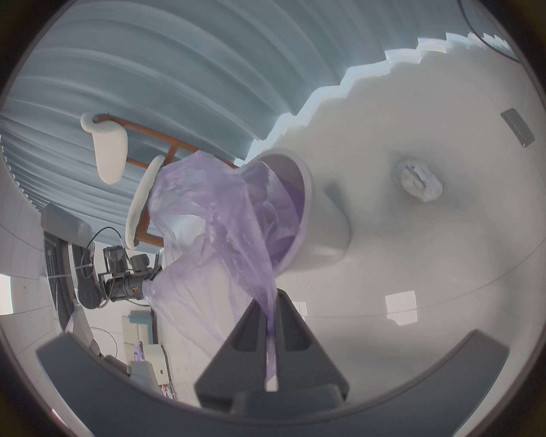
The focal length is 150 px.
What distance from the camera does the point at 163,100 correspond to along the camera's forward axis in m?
0.425

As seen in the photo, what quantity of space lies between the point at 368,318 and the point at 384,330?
0.044 meters

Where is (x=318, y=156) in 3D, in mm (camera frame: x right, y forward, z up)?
(151, 460, 211)

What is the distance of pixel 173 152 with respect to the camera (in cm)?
48.9

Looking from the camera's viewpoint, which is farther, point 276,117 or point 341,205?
point 276,117

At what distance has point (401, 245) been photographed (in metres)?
0.244

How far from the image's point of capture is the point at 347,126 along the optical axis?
0.403m

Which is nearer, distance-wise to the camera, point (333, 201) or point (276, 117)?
point (333, 201)

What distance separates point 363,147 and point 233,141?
0.608 metres

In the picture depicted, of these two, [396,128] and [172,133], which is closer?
[396,128]

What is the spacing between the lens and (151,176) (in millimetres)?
387

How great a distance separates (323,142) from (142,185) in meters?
0.612

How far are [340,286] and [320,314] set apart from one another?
0.094 m

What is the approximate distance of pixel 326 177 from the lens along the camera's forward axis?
420mm

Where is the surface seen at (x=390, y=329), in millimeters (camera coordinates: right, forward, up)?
(241, 207, -226)

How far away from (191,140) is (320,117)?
62.8 cm

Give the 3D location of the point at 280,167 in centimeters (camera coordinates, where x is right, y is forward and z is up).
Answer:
(1.3, 24.8, 9.0)

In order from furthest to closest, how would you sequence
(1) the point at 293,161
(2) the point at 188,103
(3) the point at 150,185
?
(2) the point at 188,103, (3) the point at 150,185, (1) the point at 293,161

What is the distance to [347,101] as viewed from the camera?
0.421 m

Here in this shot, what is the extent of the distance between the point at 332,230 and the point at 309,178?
11.2 cm

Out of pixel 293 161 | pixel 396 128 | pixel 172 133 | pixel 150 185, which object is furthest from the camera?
pixel 172 133

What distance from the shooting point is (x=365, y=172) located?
0.336 metres

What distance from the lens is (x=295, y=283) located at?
1.337 ft
